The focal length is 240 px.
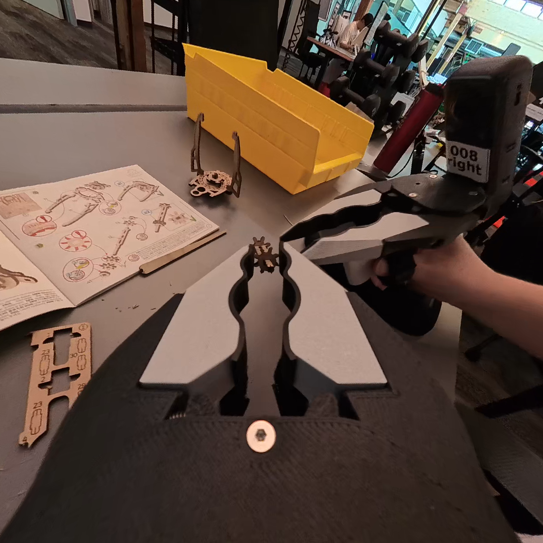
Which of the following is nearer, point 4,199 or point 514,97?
point 514,97

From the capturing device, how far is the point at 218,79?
1.172 feet

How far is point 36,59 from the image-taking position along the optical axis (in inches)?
74.50

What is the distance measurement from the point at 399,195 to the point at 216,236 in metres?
0.183

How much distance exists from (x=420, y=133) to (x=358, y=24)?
4.346 metres

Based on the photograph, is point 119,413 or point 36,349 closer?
point 119,413

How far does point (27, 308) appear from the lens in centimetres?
15.3

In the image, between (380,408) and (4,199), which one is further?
(4,199)

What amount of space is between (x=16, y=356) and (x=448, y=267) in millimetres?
335

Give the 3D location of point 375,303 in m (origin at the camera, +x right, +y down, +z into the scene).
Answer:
(0.115, 0.035, 0.271)

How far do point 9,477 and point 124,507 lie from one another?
0.140m

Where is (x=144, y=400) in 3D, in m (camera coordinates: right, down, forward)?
(-0.032, 0.032, 0.061)

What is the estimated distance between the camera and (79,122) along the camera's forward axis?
323 mm

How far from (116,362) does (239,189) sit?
0.874ft

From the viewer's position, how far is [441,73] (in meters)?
4.797

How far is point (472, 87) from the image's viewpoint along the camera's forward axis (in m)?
0.157

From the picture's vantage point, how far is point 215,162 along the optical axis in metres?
0.373

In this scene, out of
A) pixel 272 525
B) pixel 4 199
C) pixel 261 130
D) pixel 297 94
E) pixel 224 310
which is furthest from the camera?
pixel 297 94

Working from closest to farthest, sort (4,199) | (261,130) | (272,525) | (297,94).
(272,525) → (4,199) → (261,130) → (297,94)

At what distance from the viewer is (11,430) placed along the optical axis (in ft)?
0.417

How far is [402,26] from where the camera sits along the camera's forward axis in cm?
472.3

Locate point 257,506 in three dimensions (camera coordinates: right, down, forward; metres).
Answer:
(-0.002, 0.040, 0.042)

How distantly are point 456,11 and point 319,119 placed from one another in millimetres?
7093
